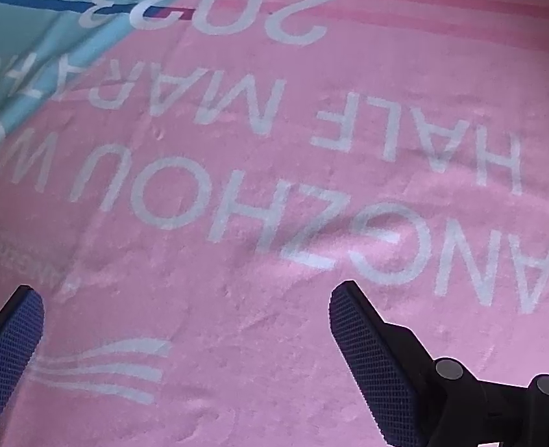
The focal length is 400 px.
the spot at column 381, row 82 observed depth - 26 cm
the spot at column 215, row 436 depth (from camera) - 19 cm
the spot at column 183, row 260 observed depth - 22 cm
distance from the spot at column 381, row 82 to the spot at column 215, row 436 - 24 cm
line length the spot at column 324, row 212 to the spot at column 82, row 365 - 16 cm
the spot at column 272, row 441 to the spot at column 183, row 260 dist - 11 cm
